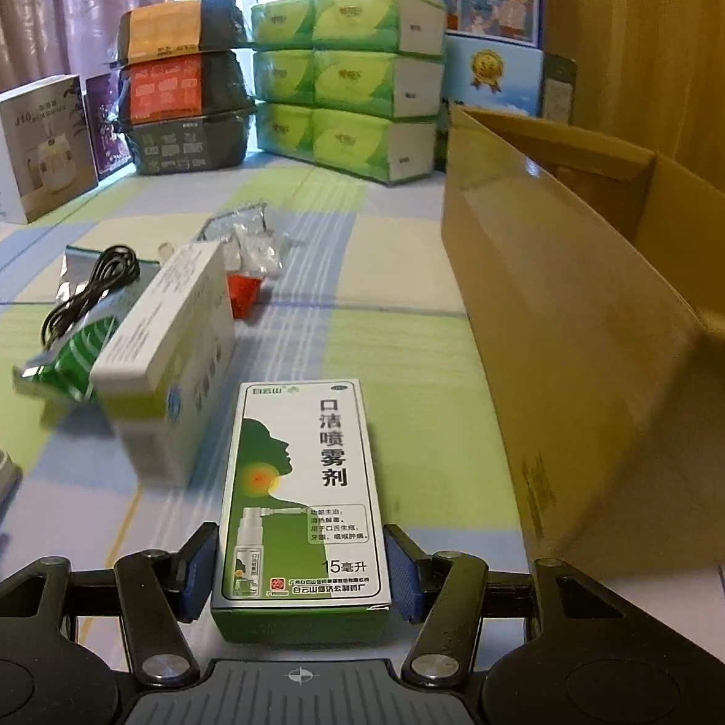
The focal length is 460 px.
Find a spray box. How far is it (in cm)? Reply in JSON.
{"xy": [302, 573], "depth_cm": 12.5}
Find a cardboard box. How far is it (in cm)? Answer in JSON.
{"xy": [636, 341], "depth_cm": 9.8}
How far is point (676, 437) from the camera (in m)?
0.096
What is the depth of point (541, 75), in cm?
35.2
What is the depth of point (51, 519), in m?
0.197
